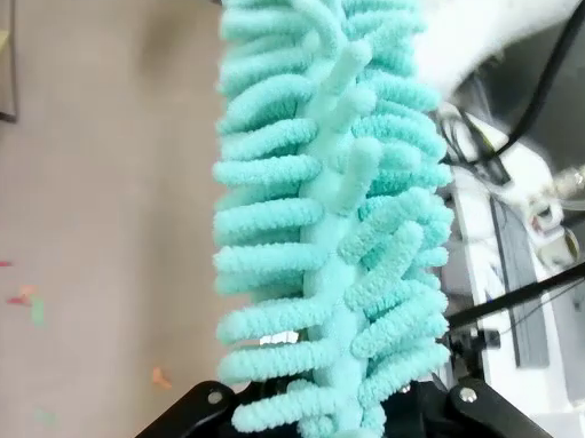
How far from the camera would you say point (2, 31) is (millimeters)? 480mm
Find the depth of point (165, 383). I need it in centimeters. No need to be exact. 45cm
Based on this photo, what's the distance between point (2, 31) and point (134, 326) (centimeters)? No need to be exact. 49cm
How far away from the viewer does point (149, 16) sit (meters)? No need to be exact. 0.71m
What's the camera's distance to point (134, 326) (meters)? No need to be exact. 0.47m
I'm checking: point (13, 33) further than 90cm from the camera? no
